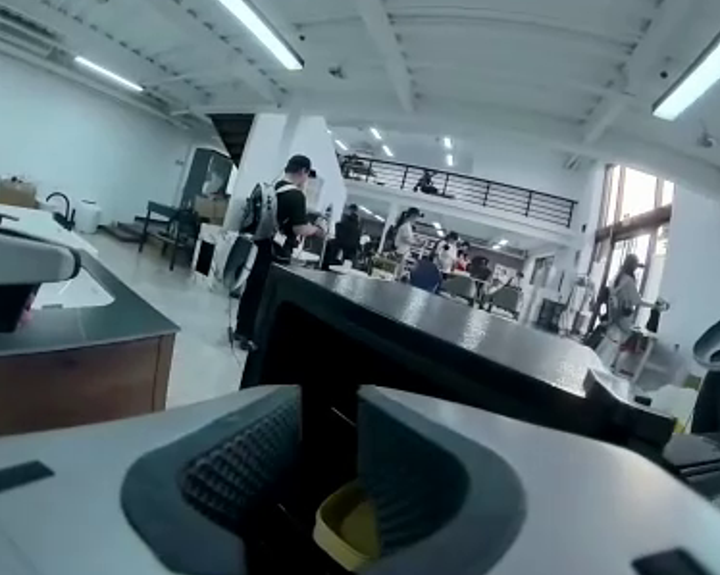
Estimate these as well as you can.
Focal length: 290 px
How much further away from here is pixel (497,108) than pixel (516,91)? No need to be exact.
Answer:
1 ft
Which is at a greater distance from the camera, pixel (464,285) or pixel (160,293)?
Answer:
Pixel (464,285)
Find the depth of pixel (257,4). No need to be exact.
Answer:
5 ft
Tell me the distance from the viewpoint to pixel (264,24). No need to be exact.
Answer:
5 ft
How far apart are pixel (257,4) and pixel (160,293) in real space, point to point? No need to be exact.
Answer:
10 ft
Could you work out the distance between pixel (264,24) and pixel (464,285)? No need to be exact.
Answer:
12 ft
How far does pixel (418,339) sit from pixel (516,91)? No need to be exact.
Answer:
10 ft
